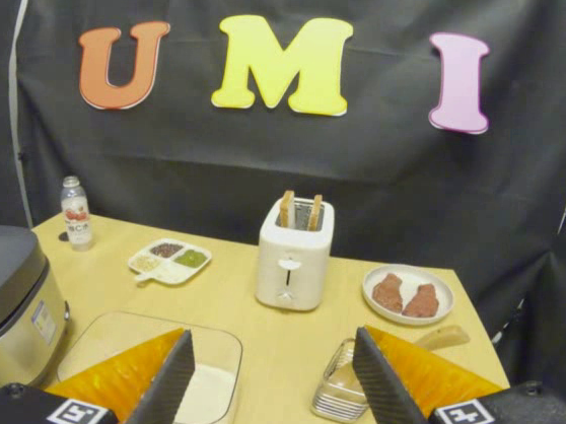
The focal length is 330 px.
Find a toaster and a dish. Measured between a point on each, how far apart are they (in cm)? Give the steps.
Toaster: at (291, 245), depth: about 53.7 cm
Dish: at (413, 279), depth: about 68.3 cm
Offset in the image plane: about 31.3 cm
Depth offset = 68.3 - 53.7 = 14.6 cm
Total distance = sqrt(offset in the image plane^2 + depth offset^2) = sqrt(31.3^2 + 14.6^2) = 34.5 cm
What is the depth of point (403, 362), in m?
0.109
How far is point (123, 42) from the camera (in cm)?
78.0
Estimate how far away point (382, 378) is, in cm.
10.0
